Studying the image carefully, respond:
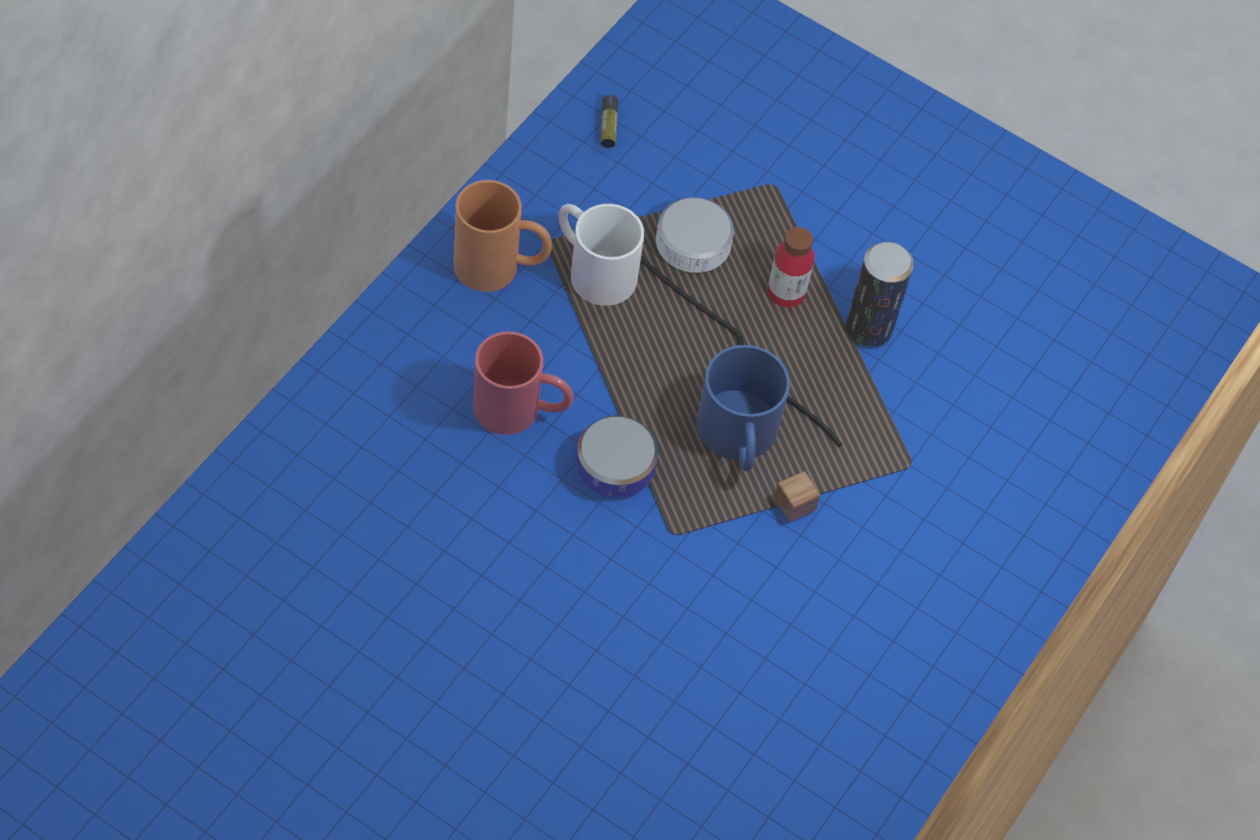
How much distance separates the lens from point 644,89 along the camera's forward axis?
113.01 inches

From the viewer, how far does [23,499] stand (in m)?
2.833

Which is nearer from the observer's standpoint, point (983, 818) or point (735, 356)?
point (983, 818)

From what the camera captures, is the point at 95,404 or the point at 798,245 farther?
the point at 95,404

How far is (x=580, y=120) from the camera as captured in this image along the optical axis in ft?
9.311

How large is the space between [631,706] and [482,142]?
4.119 feet

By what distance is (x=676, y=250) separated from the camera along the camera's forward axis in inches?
106.60

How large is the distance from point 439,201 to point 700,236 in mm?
828

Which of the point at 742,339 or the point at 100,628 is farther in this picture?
the point at 742,339

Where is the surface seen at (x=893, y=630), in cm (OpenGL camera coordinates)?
(27.2, -21.7, -252.1)

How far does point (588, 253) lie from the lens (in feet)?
8.631

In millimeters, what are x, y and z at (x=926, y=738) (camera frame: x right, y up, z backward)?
(299, -320, -2460)

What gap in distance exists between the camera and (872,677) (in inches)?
98.06

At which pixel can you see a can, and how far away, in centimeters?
[616,456], 255.9 centimeters

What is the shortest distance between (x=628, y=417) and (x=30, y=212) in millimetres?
652

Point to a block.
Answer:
[796, 496]

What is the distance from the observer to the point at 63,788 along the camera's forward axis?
2.356 m

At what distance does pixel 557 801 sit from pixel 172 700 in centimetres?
39.3

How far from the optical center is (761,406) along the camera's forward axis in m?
2.644
